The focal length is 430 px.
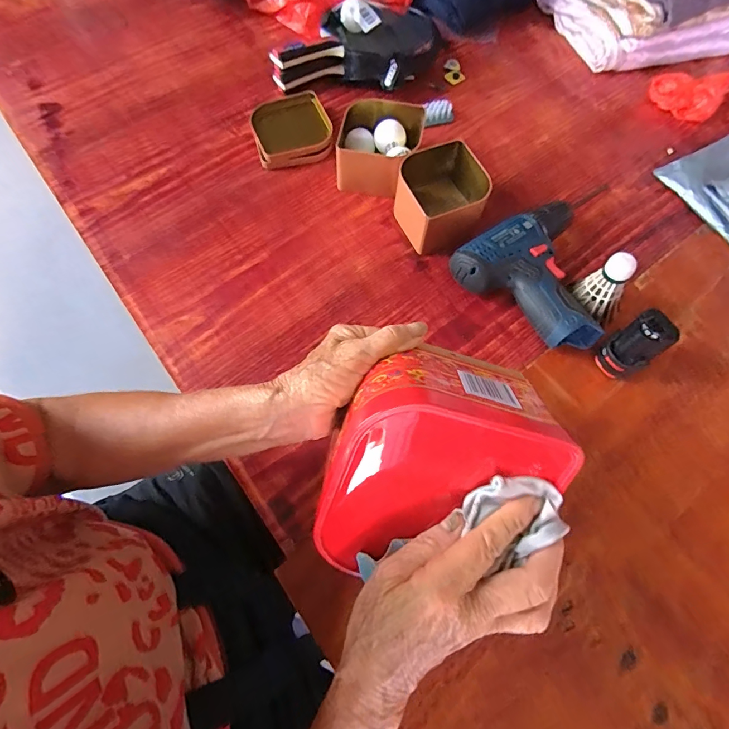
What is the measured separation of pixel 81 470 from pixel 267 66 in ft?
2.01

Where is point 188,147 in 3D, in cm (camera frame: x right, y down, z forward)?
(-23.4, -28.9, 57.3)

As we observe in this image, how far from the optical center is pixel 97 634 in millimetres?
243

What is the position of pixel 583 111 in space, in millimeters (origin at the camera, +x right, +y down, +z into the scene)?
(326, -376, 632)

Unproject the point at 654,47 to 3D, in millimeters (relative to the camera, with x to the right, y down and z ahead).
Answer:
(438, -479, 640)

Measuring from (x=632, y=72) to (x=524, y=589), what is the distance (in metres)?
0.81

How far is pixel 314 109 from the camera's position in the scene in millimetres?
585

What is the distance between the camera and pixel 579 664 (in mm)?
340

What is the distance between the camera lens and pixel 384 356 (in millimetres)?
293

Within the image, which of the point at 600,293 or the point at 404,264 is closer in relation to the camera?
the point at 600,293

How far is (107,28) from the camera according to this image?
0.66 m

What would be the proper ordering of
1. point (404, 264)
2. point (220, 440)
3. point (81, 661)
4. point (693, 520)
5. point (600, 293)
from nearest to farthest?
point (81, 661) < point (220, 440) < point (693, 520) < point (600, 293) < point (404, 264)

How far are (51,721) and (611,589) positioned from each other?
15.44 inches

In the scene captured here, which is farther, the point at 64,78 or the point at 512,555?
the point at 64,78

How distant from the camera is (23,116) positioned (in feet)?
1.91

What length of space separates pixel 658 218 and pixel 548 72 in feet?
1.02

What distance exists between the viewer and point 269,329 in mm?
468

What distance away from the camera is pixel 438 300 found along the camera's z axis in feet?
1.61

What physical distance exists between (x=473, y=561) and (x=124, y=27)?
34.42 inches

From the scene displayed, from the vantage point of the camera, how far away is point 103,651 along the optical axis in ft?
0.80

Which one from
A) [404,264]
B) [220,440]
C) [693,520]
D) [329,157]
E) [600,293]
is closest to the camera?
[220,440]

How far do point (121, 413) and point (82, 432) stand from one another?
0.088 ft
